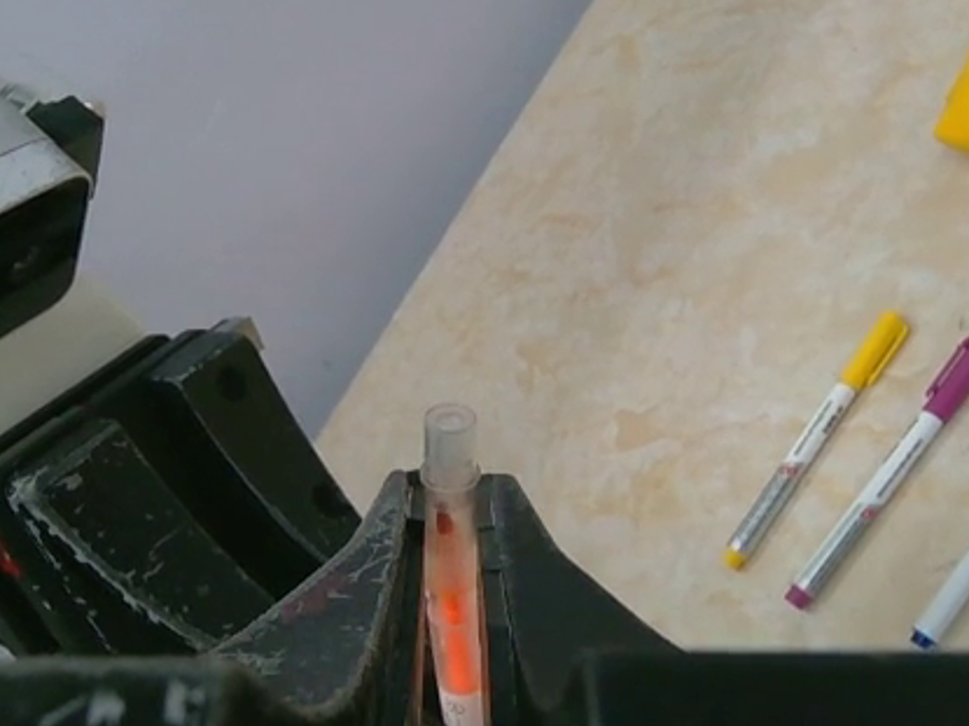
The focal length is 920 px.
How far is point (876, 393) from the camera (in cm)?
41.9
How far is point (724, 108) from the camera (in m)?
0.61
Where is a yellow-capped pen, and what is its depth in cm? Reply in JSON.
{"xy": [867, 363], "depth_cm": 42.0}
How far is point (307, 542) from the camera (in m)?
0.19
